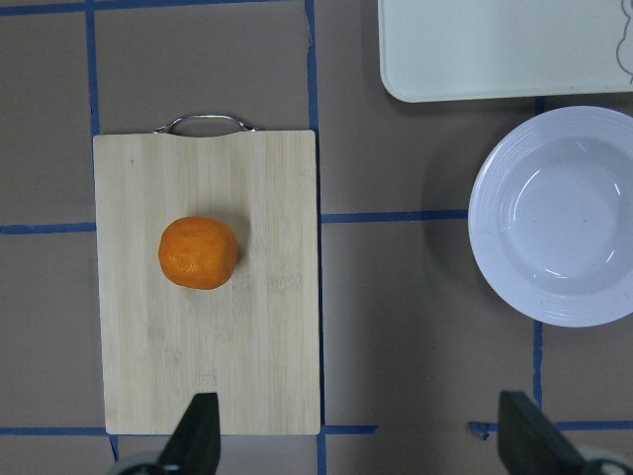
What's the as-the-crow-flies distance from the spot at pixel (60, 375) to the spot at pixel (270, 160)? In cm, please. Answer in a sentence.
I get 34 cm.
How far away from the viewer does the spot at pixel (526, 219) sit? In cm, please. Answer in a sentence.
I'd estimate 49 cm.
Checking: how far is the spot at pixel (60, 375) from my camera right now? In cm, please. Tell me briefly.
Roughly 52 cm from the viewpoint.
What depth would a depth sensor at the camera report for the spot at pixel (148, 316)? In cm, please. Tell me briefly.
Around 50 cm.
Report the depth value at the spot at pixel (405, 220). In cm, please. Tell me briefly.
Roughly 50 cm from the viewpoint.
